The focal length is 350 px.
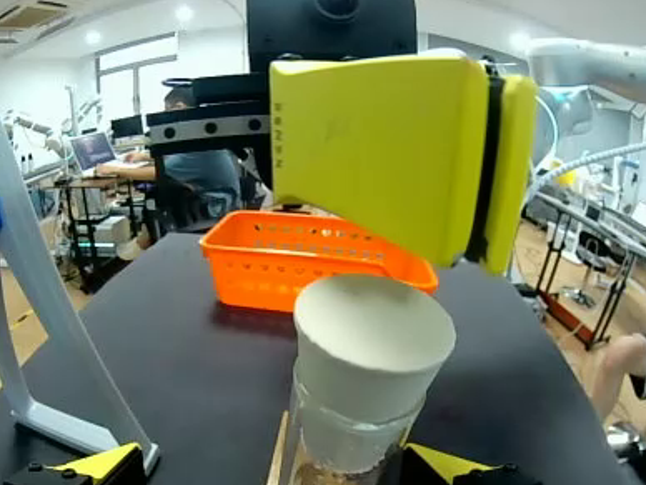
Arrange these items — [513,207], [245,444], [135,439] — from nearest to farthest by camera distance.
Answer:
[513,207] → [135,439] → [245,444]

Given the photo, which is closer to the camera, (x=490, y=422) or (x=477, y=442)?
(x=477, y=442)

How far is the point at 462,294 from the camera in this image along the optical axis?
1.788 ft

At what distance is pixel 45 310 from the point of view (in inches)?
6.13

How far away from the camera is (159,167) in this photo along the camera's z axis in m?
1.263

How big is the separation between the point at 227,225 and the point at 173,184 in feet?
3.336

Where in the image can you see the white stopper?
[373, 340]

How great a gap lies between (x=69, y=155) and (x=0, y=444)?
265.3cm

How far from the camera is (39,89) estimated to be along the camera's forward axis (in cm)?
370.7

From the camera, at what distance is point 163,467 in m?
0.213

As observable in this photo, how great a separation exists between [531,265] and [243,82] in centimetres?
353.6

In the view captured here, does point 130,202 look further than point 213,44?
No

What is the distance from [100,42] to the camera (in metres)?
4.186

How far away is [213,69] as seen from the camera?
4.863 m

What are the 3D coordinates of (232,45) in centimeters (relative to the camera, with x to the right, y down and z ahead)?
(-122.2, -310.0, 472.2)

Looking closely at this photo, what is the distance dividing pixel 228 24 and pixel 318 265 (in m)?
5.524

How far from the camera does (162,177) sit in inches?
50.67

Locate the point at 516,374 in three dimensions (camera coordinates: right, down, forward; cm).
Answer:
(24.3, 14.4, 36.5)
